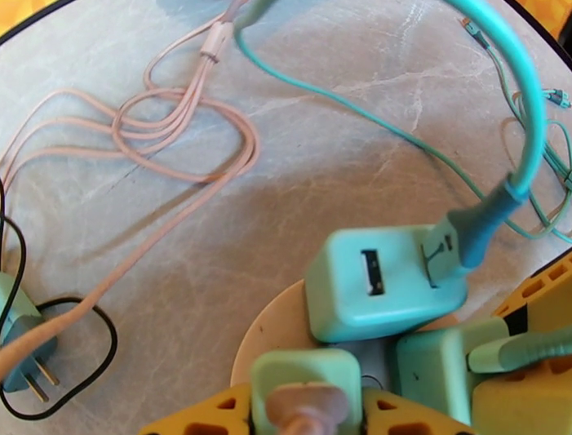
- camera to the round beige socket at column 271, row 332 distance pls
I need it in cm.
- roughly 12.2 centimetres
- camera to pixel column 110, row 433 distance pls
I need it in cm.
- roughly 11.8 centimetres
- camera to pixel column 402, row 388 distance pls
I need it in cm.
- roughly 9.9 centimetres
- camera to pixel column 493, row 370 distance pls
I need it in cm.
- roughly 6.5 centimetres
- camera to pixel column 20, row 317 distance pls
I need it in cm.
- roughly 10.8 centimetres
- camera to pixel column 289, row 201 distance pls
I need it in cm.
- roughly 17.0 centimetres
